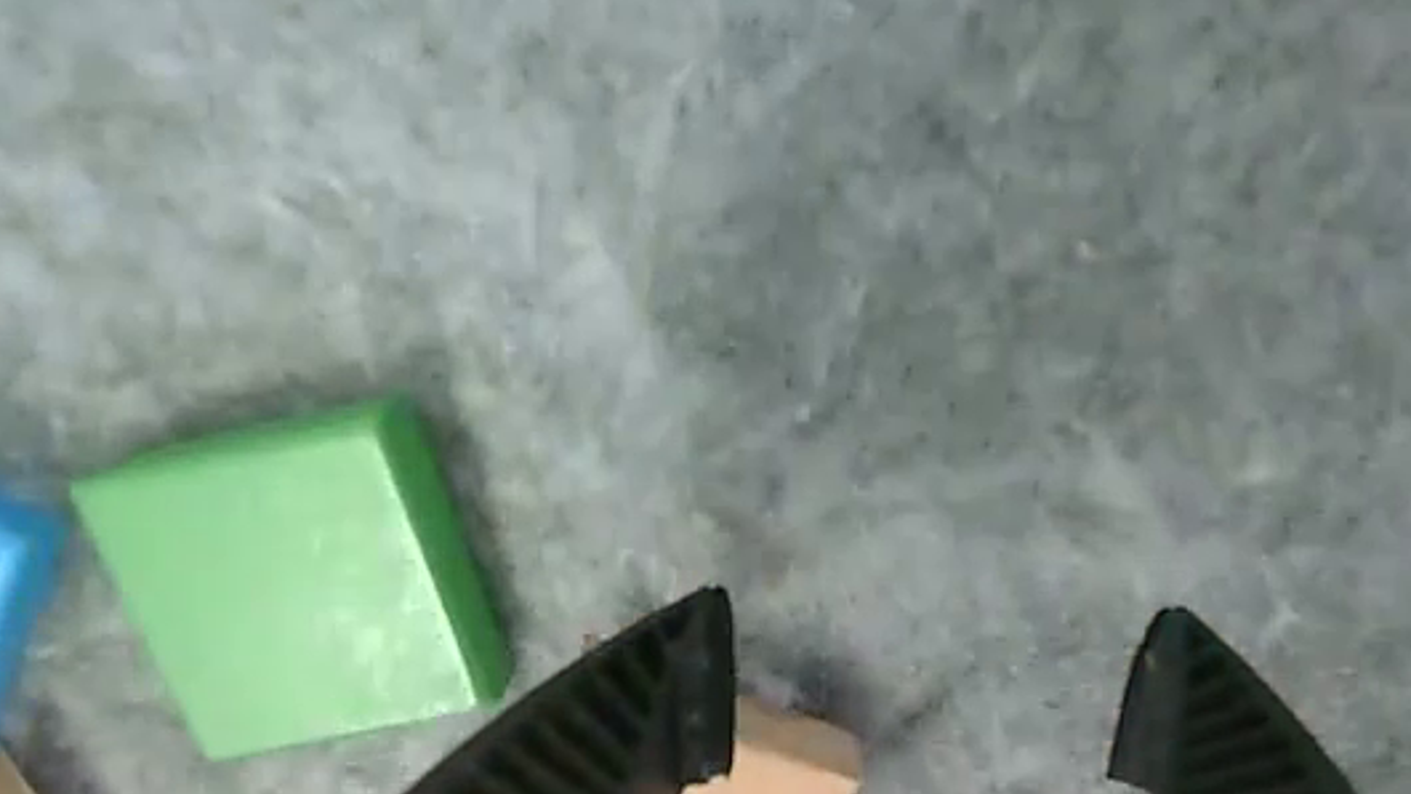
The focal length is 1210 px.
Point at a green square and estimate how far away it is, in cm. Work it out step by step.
Position in the image: (291, 568)
Endpoints: (147, 641), (458, 523)
Span in the image = √((458 − 147)² + (641 − 523)²) = 333 px
Actual span ≈ 3.8 cm
Distance from the camera = focal length × actual span / span in the image = 1210 × 3.8 / 333 = 13.8 cm
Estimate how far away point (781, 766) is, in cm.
13.3
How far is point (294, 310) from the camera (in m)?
0.131
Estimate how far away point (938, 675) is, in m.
0.139
